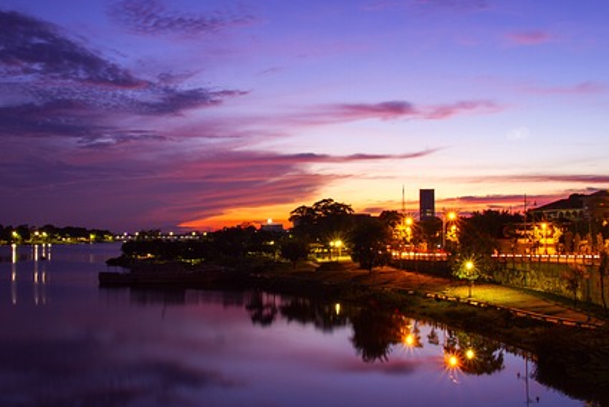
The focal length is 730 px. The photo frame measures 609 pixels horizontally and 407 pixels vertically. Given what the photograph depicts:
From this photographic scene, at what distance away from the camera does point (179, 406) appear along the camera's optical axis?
35.1m

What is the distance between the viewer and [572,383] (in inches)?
1411

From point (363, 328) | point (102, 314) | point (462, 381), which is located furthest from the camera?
point (102, 314)

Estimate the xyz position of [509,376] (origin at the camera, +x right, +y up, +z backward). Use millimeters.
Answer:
(10885, -9186, -39635)

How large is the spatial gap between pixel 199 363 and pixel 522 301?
1061 inches

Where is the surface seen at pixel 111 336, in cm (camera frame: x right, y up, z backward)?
(-1584, -1085, -5944)

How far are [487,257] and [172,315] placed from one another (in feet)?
106

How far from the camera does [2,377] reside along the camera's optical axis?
41364 millimetres

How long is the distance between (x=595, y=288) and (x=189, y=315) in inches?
1589

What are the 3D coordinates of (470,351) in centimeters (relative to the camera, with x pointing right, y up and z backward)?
(1063, -950, -4758)

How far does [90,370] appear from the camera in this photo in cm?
4408

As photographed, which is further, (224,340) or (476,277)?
(476,277)

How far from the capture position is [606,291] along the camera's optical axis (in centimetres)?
4995

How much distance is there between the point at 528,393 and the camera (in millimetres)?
35489

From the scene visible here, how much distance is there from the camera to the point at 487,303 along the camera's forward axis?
200 ft

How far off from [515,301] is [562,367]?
21963mm

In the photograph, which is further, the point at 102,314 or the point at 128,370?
the point at 102,314

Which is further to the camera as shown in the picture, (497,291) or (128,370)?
(497,291)

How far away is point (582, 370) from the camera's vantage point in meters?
36.0

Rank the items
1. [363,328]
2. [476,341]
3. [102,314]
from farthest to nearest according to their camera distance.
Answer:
[102,314] > [363,328] > [476,341]

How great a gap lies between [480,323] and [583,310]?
25.5ft

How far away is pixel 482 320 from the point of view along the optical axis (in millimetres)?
55139

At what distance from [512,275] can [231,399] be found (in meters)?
38.9
